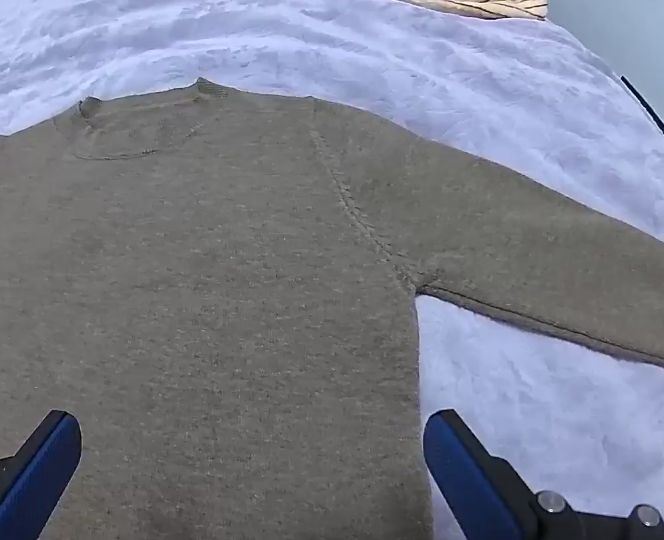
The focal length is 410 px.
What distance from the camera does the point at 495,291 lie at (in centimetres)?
26.0

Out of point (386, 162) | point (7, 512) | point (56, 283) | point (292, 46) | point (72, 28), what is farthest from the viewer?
point (72, 28)

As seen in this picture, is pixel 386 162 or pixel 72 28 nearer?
pixel 386 162

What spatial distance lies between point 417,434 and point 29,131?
0.44 metres

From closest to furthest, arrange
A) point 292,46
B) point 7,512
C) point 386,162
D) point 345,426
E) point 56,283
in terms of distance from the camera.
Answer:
point 7,512, point 345,426, point 56,283, point 386,162, point 292,46

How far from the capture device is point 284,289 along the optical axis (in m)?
0.25

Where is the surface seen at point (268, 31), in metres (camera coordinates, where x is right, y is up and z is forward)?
(-0.058, 0.266, 0.401)

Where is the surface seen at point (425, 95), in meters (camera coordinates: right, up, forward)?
(0.095, 0.165, 0.362)

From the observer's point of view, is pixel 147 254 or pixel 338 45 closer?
pixel 147 254

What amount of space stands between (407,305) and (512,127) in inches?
8.95

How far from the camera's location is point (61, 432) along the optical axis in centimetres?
8.7

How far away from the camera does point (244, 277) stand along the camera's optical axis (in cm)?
25.3

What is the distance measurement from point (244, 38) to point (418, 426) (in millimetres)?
404

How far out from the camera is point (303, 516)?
176mm

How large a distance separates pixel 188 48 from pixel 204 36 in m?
0.03

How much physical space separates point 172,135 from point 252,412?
24.2cm

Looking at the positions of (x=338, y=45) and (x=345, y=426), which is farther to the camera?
(x=338, y=45)

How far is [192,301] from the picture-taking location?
0.785 ft

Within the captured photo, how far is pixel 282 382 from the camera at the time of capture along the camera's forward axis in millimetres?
216

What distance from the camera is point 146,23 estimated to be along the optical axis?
0.41 metres

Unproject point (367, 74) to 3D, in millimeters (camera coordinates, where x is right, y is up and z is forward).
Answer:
(41, 188, 367)

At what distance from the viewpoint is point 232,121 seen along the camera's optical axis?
1.083ft

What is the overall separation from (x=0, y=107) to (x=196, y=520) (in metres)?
0.49
